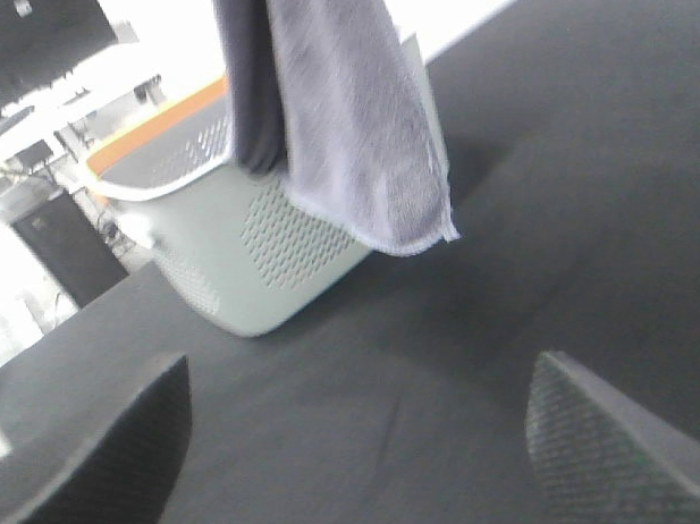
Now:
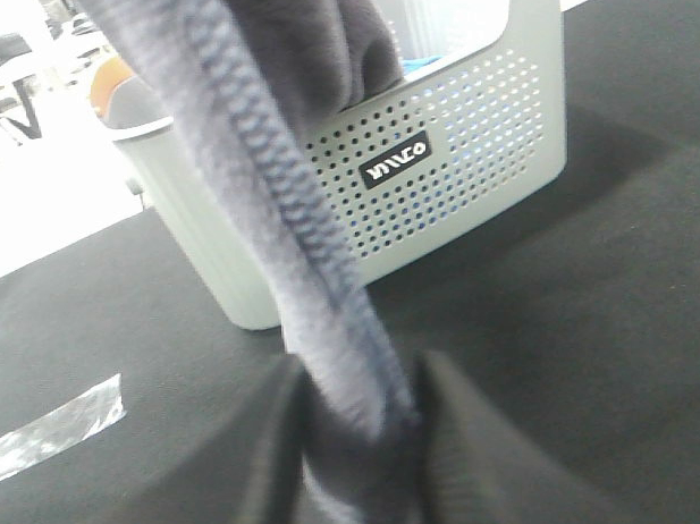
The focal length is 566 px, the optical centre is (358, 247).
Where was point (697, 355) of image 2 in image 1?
[556, 261]
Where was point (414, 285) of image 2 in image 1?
[368, 275]
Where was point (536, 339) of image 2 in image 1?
[461, 281]
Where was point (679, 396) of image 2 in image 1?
[552, 284]
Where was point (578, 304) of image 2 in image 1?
[480, 255]
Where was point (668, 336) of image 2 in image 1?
[538, 256]
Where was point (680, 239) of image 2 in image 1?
[529, 204]
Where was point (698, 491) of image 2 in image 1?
[576, 324]
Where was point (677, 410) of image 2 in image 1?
[554, 291]
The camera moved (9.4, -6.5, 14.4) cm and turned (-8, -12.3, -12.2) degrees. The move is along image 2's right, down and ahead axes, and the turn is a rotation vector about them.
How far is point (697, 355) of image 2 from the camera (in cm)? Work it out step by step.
Match in image 1: (556, 261)
Lens distortion: small
Corrected for the turn = (556, 261) rotated by (8, 12.3, 12.2) degrees = (706, 239)
Shift in y = 239 - 355 = -116 px
Pixels from centre = 239 - 247 = -8 px
Depth = (focal length · move down - pixels from centre · move ahead) / shift = (566 · (-6.5) - (-8) · 14.4) / (-116) = (-3679 - (-115.2)) / (-116) = -3563.8 / (-116) = 30.7 cm
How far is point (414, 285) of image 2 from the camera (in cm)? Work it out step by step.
Match in image 1: (368, 275)
Lens distortion: small
Corrected for the turn = (368, 275) rotated by (8, 12.3, 12.2) degrees = (494, 211)
Shift in x = 494 - 414 = 80 px
Pixels from centre = 494 - 358 = 136 px
Depth = (focal length · move right - pixels from centre · move ahead) / shift = (566 · 9.4 - 136 · 14.4) / 80 = (5320.4 - 1958.4) / 80 = 3362 / 80 = 42.0 cm
